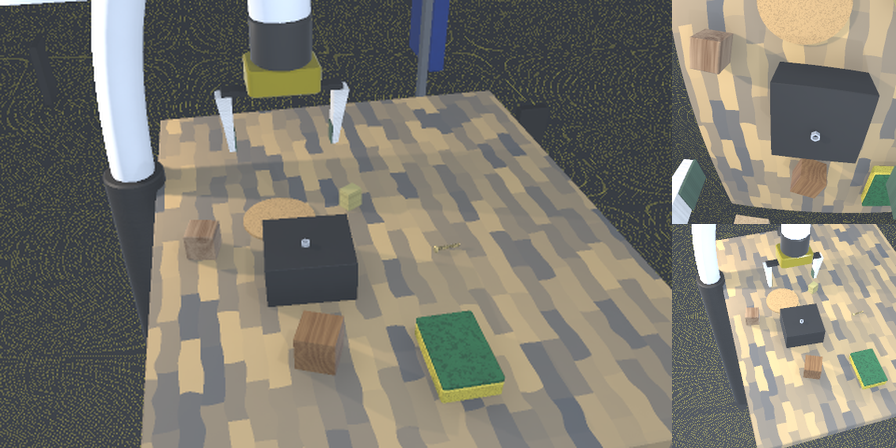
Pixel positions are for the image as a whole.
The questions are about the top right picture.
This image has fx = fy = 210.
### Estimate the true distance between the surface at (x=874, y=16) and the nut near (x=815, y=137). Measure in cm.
approximately 14.9 cm

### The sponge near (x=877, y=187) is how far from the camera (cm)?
approximately 31.4 cm

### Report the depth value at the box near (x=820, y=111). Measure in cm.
approximately 20.6 cm

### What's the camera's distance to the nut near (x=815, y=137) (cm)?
approximately 22.5 cm

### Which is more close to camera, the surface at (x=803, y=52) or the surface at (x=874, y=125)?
the surface at (x=803, y=52)

